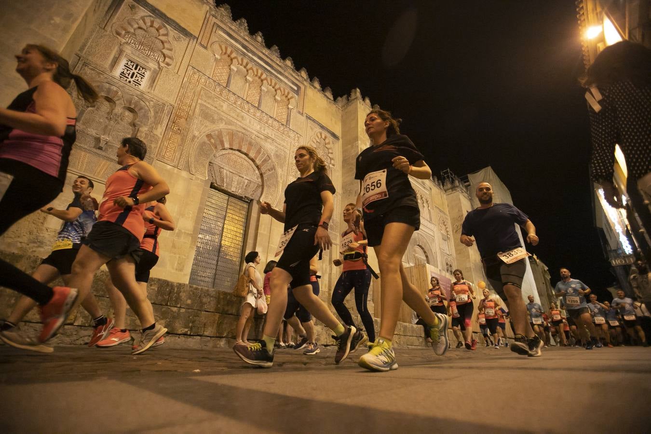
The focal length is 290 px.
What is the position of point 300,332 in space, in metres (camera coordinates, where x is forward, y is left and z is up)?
(5.06, 0.43, -2.01)

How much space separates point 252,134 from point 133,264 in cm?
749

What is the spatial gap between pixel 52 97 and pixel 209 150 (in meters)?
6.64

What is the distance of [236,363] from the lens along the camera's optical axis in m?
2.16

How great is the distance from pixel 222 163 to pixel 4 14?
15.7 ft

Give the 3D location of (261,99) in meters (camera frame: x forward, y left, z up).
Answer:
(10.00, 2.21, 4.06)

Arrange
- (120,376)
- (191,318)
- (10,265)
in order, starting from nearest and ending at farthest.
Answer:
(120,376) < (10,265) < (191,318)

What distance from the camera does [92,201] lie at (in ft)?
11.2

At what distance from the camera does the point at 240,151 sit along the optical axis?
8891 millimetres

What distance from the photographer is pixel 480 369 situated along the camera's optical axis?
5.15 feet

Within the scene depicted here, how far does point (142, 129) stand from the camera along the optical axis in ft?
22.7

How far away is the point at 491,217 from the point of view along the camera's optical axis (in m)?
3.47

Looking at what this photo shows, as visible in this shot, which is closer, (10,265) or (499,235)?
(10,265)

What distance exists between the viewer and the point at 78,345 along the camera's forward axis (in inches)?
126

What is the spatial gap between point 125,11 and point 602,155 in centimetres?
1008

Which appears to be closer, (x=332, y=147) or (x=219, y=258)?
(x=219, y=258)

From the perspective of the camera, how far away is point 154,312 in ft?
12.2

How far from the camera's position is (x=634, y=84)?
1896 millimetres

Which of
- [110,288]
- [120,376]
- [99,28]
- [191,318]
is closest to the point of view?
[120,376]

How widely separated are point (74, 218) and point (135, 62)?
624cm

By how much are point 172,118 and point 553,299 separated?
35.2 metres

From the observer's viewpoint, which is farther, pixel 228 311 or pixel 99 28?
pixel 99 28

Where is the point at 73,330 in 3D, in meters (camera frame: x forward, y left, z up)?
(3.22, 2.81, -1.26)
